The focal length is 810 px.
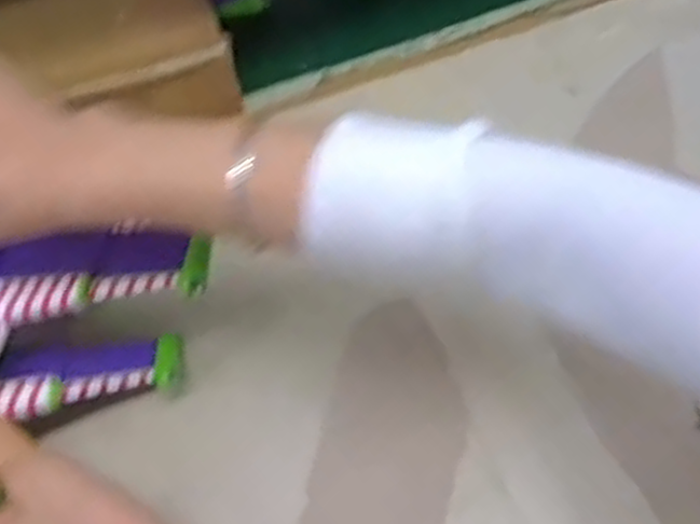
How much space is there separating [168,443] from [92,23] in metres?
0.259

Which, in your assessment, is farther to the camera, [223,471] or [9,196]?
[223,471]

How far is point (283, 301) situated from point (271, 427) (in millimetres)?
71

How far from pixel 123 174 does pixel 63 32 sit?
8.60 inches

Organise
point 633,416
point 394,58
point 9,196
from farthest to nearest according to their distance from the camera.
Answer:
point 394,58 → point 633,416 → point 9,196

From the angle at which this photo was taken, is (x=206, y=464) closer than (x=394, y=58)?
Yes

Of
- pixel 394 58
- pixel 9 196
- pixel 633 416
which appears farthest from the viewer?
pixel 394 58

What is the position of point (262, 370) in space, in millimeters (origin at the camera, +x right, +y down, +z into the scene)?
(-47, 59, 467)

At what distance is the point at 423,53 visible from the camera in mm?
560

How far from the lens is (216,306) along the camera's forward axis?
0.478 meters

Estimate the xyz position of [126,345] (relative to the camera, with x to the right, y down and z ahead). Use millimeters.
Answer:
(-118, 44, 461)

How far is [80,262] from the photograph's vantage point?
41.1 cm

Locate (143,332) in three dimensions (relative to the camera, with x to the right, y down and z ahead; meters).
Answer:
(-0.111, 0.038, 0.469)

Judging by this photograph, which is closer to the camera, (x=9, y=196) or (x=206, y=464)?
(x=9, y=196)

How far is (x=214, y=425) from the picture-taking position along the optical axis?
452 millimetres

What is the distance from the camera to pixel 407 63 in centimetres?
55.7

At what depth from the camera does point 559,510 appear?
0.406 m

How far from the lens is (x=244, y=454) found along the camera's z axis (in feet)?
1.457

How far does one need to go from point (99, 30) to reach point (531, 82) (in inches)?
10.79

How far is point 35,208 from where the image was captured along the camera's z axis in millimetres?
348

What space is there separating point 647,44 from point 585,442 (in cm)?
27.9

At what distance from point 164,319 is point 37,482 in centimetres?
12.0

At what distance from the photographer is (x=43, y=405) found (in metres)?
0.425
